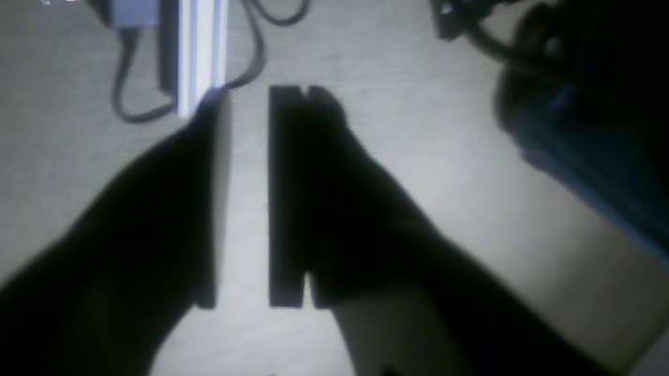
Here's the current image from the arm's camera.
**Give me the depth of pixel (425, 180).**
1117 mm

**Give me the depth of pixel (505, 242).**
1426 mm

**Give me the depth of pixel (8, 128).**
610 mm

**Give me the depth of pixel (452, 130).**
1061 mm

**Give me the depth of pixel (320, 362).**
1374 mm

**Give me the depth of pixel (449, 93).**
999 mm

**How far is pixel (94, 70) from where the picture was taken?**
621 mm

